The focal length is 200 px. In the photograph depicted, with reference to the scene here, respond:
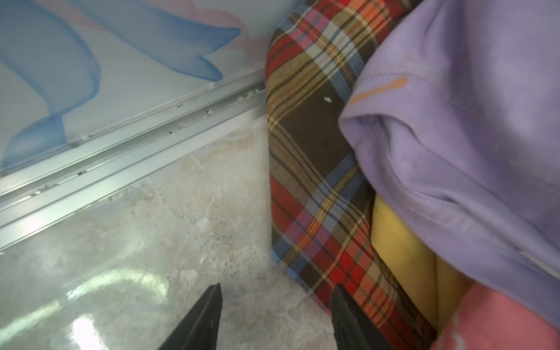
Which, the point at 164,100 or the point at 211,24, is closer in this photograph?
the point at 211,24

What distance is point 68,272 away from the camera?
0.087 meters

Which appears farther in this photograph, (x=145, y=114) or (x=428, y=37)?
(x=145, y=114)

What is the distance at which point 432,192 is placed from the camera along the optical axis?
87 mm

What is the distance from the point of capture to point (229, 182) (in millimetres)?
113

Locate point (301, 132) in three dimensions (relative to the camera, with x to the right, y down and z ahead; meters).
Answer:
(0.012, -0.023, 0.117)

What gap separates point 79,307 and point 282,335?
9.7 centimetres

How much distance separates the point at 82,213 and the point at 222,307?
0.263ft

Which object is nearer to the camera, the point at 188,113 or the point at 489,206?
the point at 489,206

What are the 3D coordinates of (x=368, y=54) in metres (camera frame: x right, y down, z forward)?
(0.050, -0.064, 0.116)

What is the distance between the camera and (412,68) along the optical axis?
3.72 inches

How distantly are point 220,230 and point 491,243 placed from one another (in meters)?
0.122

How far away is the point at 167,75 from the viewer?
0.134m

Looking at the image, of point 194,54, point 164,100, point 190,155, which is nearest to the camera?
point 190,155

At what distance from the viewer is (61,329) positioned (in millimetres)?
83

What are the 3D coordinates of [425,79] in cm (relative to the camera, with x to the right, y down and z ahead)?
(6.5, -4.0, 9.1)

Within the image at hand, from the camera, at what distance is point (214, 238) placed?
4.16 inches

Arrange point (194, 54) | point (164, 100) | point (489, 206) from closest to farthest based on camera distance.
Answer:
point (489, 206) → point (194, 54) → point (164, 100)

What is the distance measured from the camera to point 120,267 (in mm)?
92

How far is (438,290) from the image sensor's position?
0.362ft

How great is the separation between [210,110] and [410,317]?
0.190 m

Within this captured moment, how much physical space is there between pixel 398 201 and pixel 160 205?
0.121 meters

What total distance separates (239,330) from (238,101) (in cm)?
15.5
